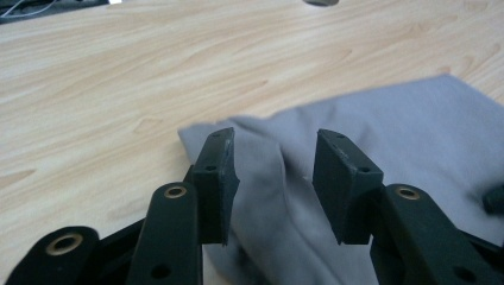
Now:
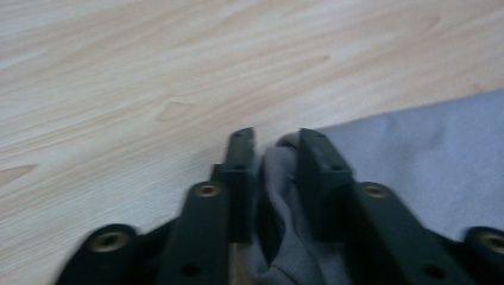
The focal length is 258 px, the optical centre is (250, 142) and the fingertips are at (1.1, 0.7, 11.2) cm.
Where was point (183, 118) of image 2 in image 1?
[154, 130]
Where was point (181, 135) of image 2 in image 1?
[152, 143]
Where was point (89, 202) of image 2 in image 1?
[80, 194]
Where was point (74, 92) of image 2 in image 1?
[66, 115]
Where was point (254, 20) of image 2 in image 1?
[211, 58]
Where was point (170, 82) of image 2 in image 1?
[144, 105]
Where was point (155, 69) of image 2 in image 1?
[131, 96]
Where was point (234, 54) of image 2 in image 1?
[195, 82]
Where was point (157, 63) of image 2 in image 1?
[133, 92]
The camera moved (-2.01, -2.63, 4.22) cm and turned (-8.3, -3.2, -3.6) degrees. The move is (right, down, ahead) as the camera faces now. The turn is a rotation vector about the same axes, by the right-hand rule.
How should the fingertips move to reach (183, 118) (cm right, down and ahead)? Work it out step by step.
In image 1: (154, 130)
Lens distortion: small
With the camera's turn undone = (154, 130) rotated by (8.3, 3.2, 3.6) degrees = (171, 87)
Disparity in y = 87 - 118 = -31 px
Pixels from centre = 87 - 142 = -55 px
Depth = (focal length * move down - pixels from centre * move ahead) / disparity = (258 * (-2.63) - (-55) * 4.22) / (-31) = (-678.54 - (-232.1)) / (-31) = -446.44 / (-31) = 14.4 cm
Right of the camera = (x - centre x) * depth / focal length = (183 - 250) * 14.4 / 258 = -3.7 cm
Down from the camera = (y - centre y) * depth / focal length = (118 - 142) * 14.4 / 258 = -1.3 cm
From the fingertips = (right, down, depth) - fingertips = (-3.7, -1.3, 14.4) - (1.1, 0.7, 11.2) = (-4.8, -2.0, 3.2) cm
If I closed now, would that point be between the fingertips? no
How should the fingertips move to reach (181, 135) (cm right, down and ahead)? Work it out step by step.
In image 1: (152, 143)
Lens distortion: small
With the camera's turn undone = (152, 143) rotated by (8.3, 3.2, 3.6) degrees = (168, 100)
Disparity in y = 100 - 135 = -35 px
Pixels from centre = 100 - 142 = -42 px
Depth = (focal length * move down - pixels from centre * move ahead) / disparity = (258 * (-2.63) - (-42) * 4.22) / (-35) = (-678.54 - (-177.24)) / (-35) = -501.3 / (-35) = 14.3 cm
Right of the camera = (x - centre x) * depth / focal length = (181 - 250) * 14.3 / 258 = -3.8 cm
Down from the camera = (y - centre y) * depth / focal length = (135 - 142) * 14.3 / 258 = -0.4 cm
From the fingertips = (right, down, depth) - fingertips = (-3.8, -0.4, 14.3) - (1.1, 0.7, 11.2) = (-4.9, -1.1, 3.1) cm
If I closed now, would that point be between the fingertips? no
